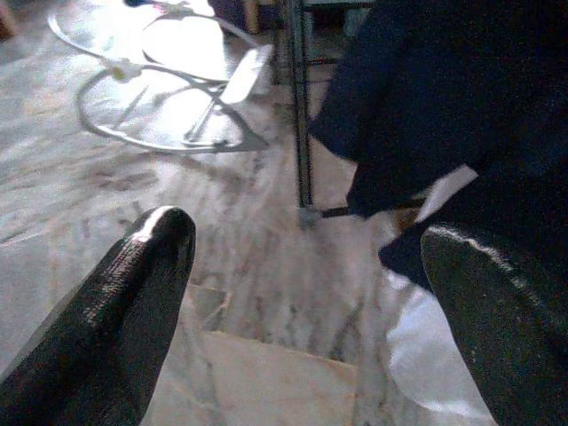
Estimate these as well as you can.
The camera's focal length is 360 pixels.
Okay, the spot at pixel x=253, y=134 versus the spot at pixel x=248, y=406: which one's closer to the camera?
the spot at pixel x=248, y=406
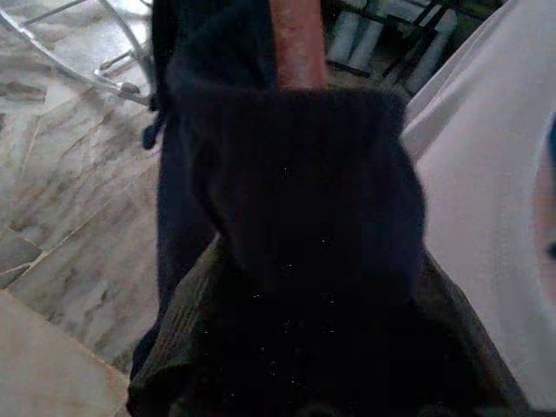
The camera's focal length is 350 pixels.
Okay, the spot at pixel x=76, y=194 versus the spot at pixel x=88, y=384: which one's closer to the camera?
the spot at pixel x=88, y=384
